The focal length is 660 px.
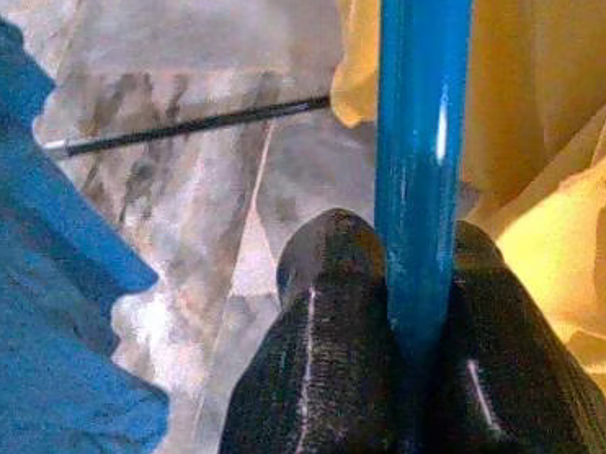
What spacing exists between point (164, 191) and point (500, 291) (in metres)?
0.844

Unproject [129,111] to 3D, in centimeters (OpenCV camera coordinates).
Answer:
(-22.3, -14.9, 87.5)

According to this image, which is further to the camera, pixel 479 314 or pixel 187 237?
pixel 187 237

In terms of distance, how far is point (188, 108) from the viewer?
88.0cm

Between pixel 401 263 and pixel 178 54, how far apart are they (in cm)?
87.8

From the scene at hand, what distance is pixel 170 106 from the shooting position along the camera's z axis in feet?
2.882

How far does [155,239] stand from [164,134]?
0.141 meters

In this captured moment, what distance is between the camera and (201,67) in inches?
35.43

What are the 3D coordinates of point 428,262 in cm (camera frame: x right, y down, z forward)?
(1.3, 0.4, 6.8)

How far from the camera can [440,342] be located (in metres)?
0.069

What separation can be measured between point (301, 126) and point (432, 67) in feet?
2.680

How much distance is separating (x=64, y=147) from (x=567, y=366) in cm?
89.1

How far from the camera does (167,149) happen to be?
35.37 inches

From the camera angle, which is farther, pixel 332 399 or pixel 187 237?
pixel 187 237

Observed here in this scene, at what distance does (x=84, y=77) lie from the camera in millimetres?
896

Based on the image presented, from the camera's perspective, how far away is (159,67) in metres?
0.889

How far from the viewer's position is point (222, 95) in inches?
34.85

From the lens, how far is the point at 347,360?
0.062 metres

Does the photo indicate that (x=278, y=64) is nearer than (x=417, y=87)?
No

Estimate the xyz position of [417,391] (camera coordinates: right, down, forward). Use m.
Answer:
(0.012, 0.017, 0.069)

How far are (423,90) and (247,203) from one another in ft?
2.642
